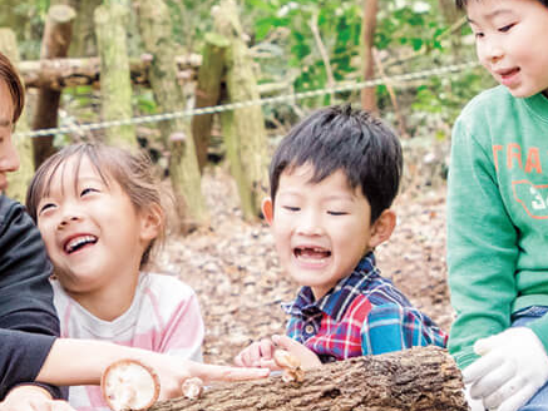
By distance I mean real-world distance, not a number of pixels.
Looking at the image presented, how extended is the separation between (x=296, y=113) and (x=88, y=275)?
25.2 feet

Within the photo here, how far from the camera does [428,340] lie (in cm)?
310

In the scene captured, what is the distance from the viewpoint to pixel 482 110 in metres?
2.89

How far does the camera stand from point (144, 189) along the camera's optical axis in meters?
3.30

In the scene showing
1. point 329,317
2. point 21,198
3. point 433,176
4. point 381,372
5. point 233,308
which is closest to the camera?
point 381,372

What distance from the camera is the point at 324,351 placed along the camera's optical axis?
10.1 ft

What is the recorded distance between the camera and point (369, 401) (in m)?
2.39

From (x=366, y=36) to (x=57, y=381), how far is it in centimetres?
660

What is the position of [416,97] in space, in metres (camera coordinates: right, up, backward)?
(1.21, 0.91, -9.64)

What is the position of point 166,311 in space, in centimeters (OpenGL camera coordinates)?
(-33, -32, -327)

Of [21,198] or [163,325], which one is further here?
[21,198]

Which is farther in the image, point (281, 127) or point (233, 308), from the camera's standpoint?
point (281, 127)

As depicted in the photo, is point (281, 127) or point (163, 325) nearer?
point (163, 325)

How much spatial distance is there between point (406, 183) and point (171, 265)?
2.59 metres

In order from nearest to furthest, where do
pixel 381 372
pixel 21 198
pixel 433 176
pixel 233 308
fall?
pixel 381 372, pixel 233 308, pixel 21 198, pixel 433 176

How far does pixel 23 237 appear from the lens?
9.46 feet

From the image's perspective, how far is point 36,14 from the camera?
1257 cm

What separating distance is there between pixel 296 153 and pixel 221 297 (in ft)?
11.5

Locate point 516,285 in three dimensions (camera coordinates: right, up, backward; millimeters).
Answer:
(613, -207, -2840)

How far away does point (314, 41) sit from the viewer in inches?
381

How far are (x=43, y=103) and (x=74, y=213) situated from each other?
5.41 m

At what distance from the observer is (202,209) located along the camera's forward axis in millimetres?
8577

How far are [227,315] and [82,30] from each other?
18.8ft
